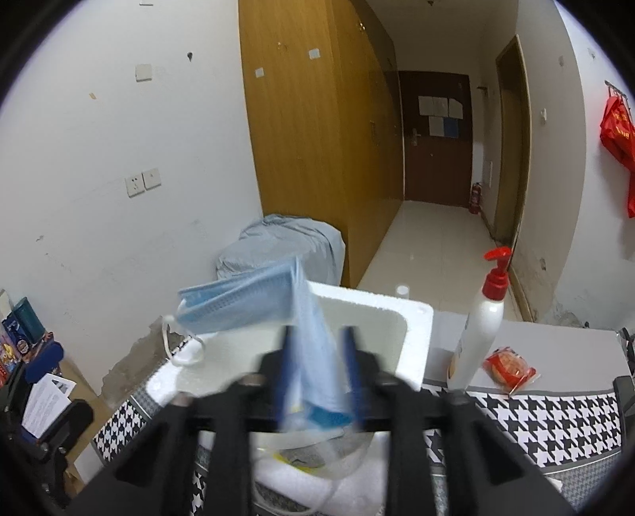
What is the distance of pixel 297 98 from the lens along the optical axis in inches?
42.11

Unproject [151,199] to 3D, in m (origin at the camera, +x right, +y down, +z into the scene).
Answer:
(-0.726, -0.307, 0.844)

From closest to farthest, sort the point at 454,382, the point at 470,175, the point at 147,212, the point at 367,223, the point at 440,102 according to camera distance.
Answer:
1. the point at 454,382
2. the point at 147,212
3. the point at 367,223
4. the point at 440,102
5. the point at 470,175

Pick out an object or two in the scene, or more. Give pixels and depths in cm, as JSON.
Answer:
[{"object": "small red-wrapped snack packet", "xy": [510, 369], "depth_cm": 24.1}]

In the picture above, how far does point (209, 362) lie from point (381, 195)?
2.134m

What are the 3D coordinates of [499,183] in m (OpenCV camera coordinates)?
(1.916, -0.922, 1.924)

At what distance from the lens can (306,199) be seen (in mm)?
1391

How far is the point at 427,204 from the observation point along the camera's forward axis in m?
3.255

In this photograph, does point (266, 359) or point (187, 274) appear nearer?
point (266, 359)

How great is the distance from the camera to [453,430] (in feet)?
0.171

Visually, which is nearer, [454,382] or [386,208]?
[454,382]

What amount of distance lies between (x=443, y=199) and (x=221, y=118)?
3.198m

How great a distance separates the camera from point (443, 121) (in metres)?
2.580

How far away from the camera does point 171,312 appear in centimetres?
103.8

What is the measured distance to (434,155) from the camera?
9.551 ft

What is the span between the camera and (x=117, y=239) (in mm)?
732

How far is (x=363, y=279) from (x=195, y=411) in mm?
1802

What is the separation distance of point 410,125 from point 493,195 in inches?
61.54
